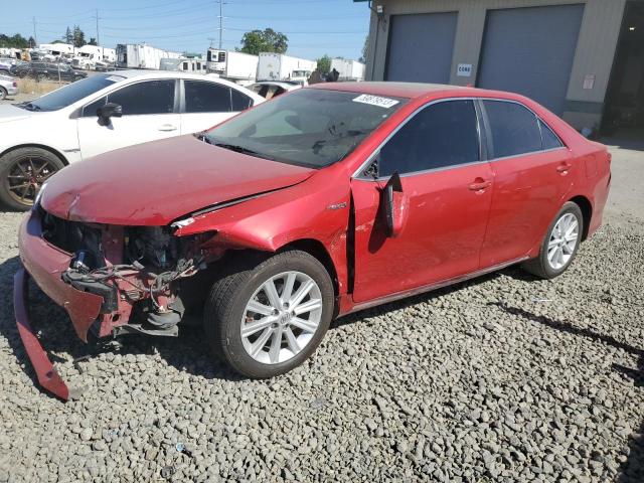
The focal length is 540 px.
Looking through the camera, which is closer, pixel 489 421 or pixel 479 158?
pixel 489 421

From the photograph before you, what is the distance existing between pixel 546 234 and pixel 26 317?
13.0 ft

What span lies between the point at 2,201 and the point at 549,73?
1692cm

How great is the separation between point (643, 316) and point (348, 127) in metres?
2.84

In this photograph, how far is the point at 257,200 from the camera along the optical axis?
2896mm

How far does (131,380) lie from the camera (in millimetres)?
2994

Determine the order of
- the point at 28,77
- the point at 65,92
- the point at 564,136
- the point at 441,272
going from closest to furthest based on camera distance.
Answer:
1. the point at 441,272
2. the point at 564,136
3. the point at 65,92
4. the point at 28,77

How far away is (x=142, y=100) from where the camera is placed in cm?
644

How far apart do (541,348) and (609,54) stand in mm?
15545

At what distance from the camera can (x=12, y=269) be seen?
4.29 metres

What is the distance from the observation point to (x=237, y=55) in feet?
151

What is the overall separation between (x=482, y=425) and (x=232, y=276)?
5.03ft

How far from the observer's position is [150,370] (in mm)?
3102

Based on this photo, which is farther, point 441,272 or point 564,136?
point 564,136

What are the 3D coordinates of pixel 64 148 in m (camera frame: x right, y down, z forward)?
(-2.81, -1.02, 5.88)

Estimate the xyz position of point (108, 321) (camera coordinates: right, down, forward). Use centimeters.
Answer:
(-109, 41, 275)

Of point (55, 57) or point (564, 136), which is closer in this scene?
point (564, 136)

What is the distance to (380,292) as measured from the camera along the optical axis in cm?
347

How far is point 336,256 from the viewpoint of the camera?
3.17 m

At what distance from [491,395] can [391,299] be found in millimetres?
863

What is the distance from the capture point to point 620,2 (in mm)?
15656

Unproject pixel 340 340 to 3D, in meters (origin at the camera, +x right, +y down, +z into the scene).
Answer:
(0.12, 0.66, 3.58)

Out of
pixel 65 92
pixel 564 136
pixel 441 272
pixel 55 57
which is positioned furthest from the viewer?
pixel 55 57
